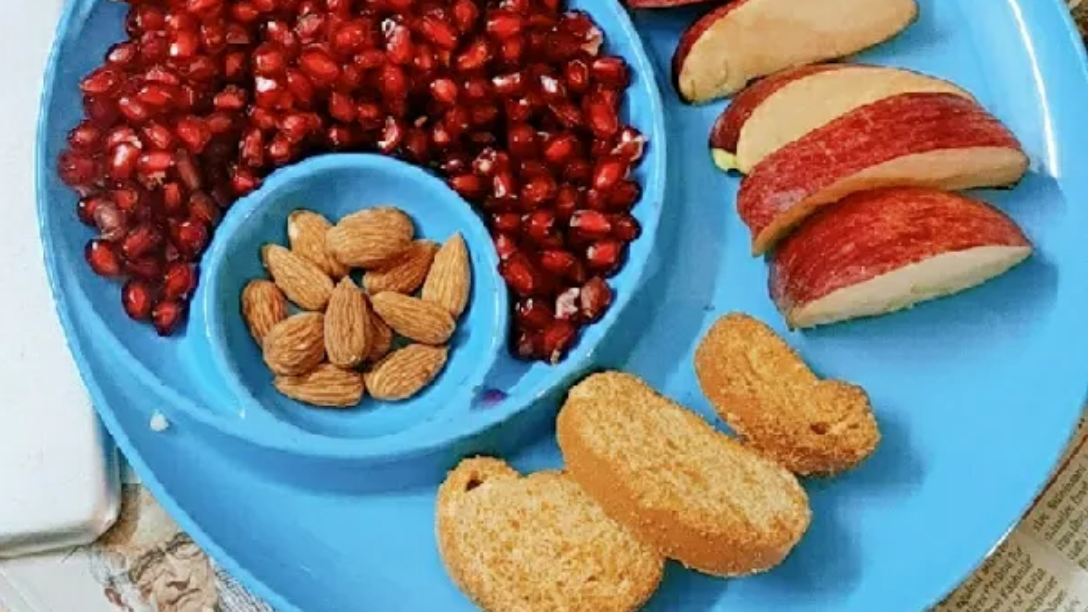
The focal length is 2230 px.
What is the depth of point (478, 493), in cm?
55.5
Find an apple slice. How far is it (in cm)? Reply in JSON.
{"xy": [878, 160], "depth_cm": 56.2}
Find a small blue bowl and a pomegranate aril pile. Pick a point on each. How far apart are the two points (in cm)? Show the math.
Small blue bowl: pixel (198, 348), depth ≈ 58.2 cm
Pomegranate aril pile: pixel (361, 87), depth ≈ 59.7 cm
Difference in the image plane ≈ 8.0 cm
Depth difference = 59.7 - 58.2 = 1.5 cm
Distance = √(difference in the image plane² + depth difference²) = √(8.0² + 1.5²) = 8.1 cm
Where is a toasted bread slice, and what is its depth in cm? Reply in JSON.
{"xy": [679, 478], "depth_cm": 54.6}
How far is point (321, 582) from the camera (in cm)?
56.3
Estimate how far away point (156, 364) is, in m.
0.578
